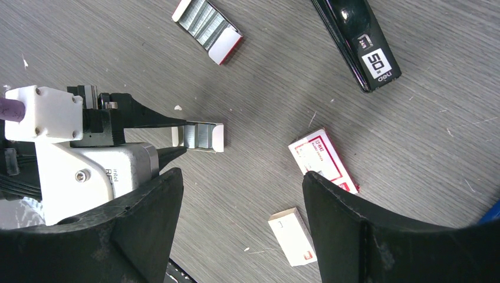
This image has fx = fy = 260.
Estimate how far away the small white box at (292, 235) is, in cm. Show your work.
Real size ≈ 5.7 cm
Edge pixels: (281, 212), (306, 263)
Size in pixels = sqrt((306 - 281)^2 + (263 - 212)^2) = 57 px
Depth = focal length * real size / size in pixels = 260 * 5.7 / 57 = 26.0 cm
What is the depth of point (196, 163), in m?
0.302
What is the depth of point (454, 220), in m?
0.216
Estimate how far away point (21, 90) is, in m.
0.084
